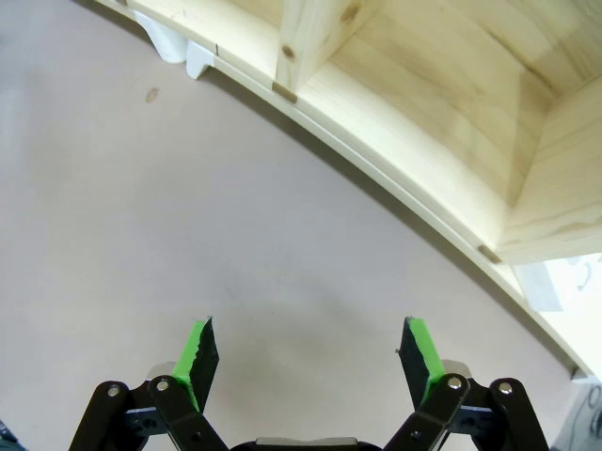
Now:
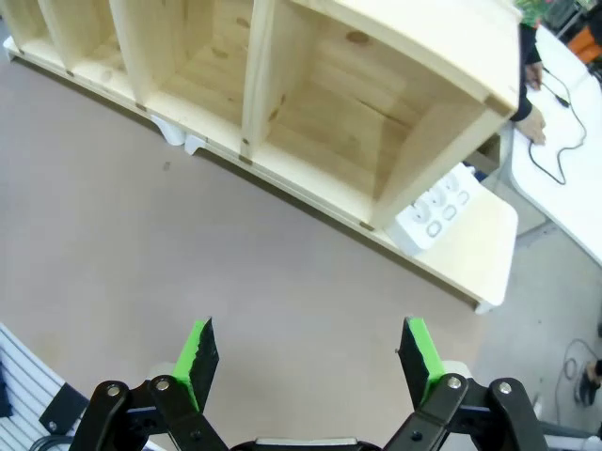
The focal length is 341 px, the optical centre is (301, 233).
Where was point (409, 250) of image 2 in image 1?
[540, 303]
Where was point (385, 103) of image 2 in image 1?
[532, 46]
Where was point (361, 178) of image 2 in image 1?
[490, 162]
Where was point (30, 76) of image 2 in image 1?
out of view
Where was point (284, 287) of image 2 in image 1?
[322, 333]
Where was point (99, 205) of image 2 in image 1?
[43, 152]
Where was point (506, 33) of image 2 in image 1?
out of view
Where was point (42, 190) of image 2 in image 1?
out of view
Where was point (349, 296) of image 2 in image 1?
hidden
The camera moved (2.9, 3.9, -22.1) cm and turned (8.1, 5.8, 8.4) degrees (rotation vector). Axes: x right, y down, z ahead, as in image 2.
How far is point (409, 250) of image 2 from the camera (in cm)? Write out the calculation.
Same point in image 1: (540, 303)
Lens distortion: too large to triangulate
Depth by eye ≈ 45.4 cm
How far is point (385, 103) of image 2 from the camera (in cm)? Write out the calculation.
Same point in image 1: (532, 46)
Lens distortion: too large to triangulate
Depth by eye ≈ 48.3 cm
